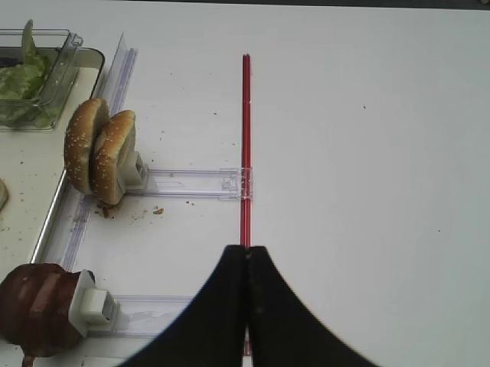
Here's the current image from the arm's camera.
From the wrist camera view, how far is the red strip at pixel x=245, y=144 from the fingertips? Use a full sentence.
Answer: The gap between the jaw tips and the red strip at pixel x=245, y=144 is about 0.280 meters.
